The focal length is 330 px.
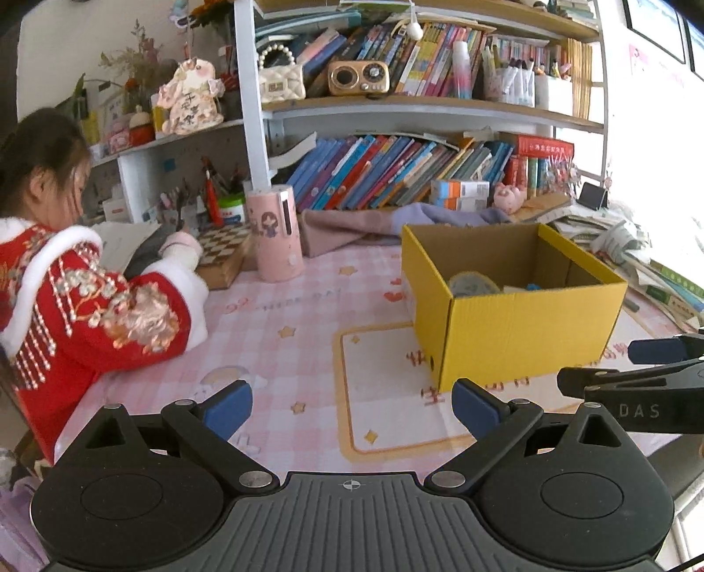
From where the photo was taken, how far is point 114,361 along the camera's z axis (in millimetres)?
323

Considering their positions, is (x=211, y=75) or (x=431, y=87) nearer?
(x=211, y=75)

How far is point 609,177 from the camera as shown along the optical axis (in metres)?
0.68

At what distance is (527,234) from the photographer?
46.6cm

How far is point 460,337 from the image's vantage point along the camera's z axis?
295mm

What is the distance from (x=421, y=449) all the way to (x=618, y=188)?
50.27 inches

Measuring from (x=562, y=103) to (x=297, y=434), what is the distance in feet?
3.00

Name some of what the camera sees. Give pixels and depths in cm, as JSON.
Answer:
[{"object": "yellow cardboard box", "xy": [528, 334], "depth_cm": 30.2}, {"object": "red jacket", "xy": [79, 308], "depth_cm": 27.3}]

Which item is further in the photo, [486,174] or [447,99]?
[486,174]

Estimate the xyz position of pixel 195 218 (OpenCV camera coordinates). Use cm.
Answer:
(-45.5, -24.8, 85.1)

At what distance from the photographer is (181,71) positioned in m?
0.52

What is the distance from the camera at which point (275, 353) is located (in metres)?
0.41

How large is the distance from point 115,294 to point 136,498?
36.8 cm

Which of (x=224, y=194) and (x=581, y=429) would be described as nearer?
(x=581, y=429)

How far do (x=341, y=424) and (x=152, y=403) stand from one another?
233mm

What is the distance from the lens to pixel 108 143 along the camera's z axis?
649 millimetres

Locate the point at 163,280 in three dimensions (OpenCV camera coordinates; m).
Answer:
(-0.255, -0.033, 0.391)

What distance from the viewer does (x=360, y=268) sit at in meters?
0.61
